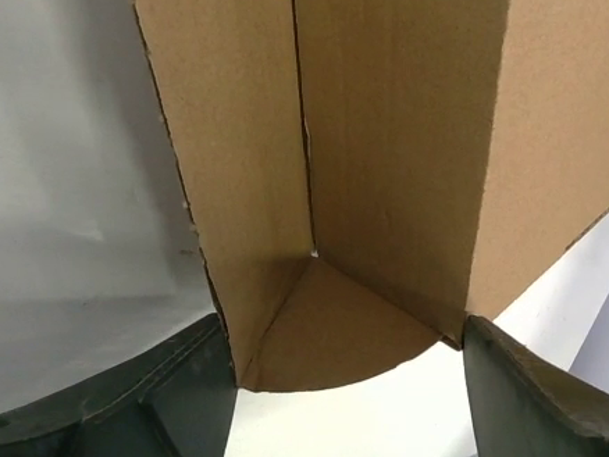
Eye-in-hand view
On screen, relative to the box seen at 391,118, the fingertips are lower.
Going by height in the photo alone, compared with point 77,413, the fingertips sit higher.
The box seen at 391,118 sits 2.2 in from the gripper's fingertips.
